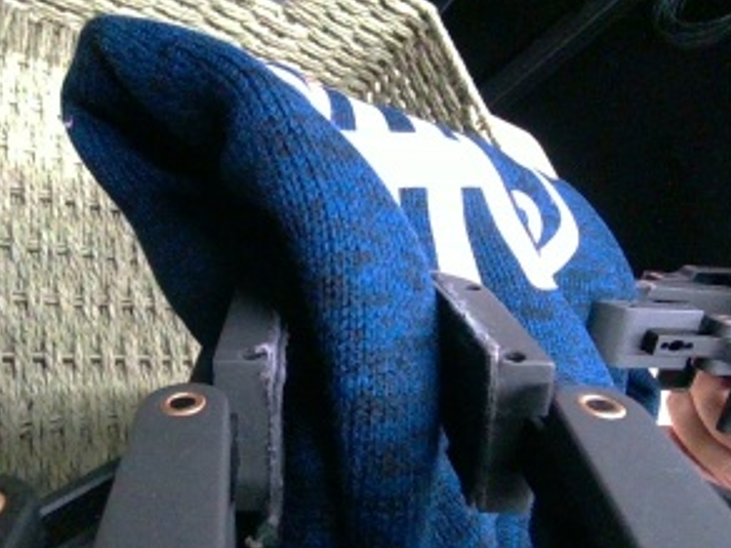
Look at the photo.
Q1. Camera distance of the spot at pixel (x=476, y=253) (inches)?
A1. 6.1 inches.

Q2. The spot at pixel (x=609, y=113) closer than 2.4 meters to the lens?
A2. yes

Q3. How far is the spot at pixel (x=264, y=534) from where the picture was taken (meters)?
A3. Roughly 0.073 meters.

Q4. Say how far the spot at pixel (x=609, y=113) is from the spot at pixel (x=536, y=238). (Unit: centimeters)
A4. Just about 160.8 centimeters.

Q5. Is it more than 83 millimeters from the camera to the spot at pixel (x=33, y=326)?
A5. yes

